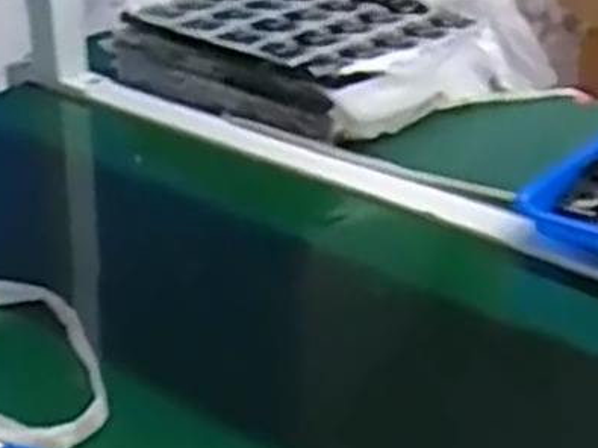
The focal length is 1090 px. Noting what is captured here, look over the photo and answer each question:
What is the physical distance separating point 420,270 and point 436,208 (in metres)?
1.275

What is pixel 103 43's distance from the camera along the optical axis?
1102 mm

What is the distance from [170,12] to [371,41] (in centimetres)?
20.4

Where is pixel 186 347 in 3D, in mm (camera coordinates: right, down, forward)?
(-216, 238, 2090)

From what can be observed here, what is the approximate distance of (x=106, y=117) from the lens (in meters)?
1.116

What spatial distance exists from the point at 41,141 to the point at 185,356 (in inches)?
38.72

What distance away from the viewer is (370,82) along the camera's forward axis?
941mm

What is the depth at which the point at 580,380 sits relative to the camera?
117.8 cm

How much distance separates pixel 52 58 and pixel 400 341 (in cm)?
126.9

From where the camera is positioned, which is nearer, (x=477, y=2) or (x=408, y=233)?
(x=477, y=2)

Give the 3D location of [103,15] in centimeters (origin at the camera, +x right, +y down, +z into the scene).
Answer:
(-21.4, -22.8, 119.8)

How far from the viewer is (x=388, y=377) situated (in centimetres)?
213.5

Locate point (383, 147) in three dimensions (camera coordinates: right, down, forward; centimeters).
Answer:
(7.7, -6.9, 98.8)

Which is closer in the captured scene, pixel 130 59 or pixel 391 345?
pixel 130 59

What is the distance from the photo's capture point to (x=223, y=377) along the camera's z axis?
214.5cm

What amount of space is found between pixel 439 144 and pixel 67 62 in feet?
1.236

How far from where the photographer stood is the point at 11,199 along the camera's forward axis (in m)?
1.165

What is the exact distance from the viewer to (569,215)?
810 mm

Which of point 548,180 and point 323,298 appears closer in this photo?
point 548,180

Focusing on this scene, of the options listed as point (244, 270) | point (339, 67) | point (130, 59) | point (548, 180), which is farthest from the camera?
point (244, 270)

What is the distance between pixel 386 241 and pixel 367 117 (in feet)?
3.993

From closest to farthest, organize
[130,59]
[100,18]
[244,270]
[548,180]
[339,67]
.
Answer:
[548,180]
[339,67]
[130,59]
[100,18]
[244,270]

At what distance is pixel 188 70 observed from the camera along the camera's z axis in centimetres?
103.6
